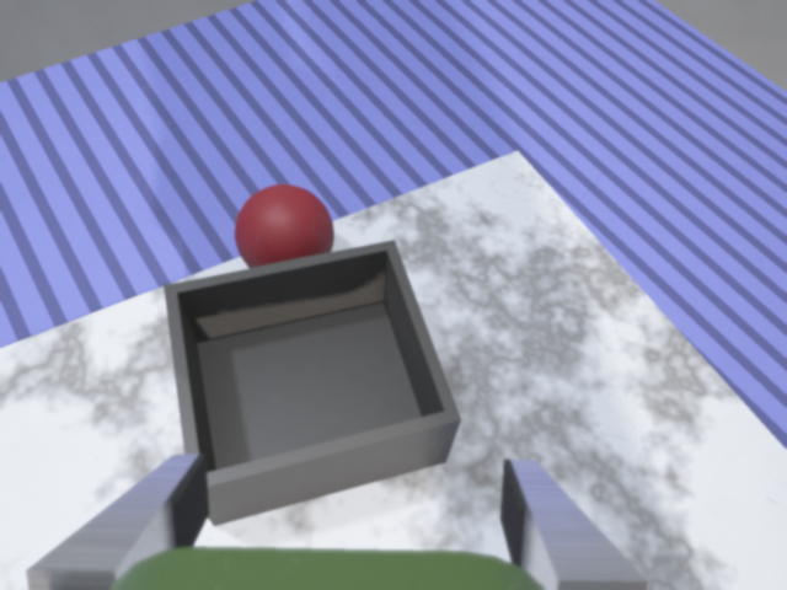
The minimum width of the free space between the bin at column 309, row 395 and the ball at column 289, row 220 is 9 millimetres.
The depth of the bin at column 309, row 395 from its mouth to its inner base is 38 millimetres.
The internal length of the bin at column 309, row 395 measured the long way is 80 millimetres.
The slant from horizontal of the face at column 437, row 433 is 90 degrees.
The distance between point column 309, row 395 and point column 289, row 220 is 70 millimetres.
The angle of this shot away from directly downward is 34 degrees.
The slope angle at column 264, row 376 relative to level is 0 degrees.
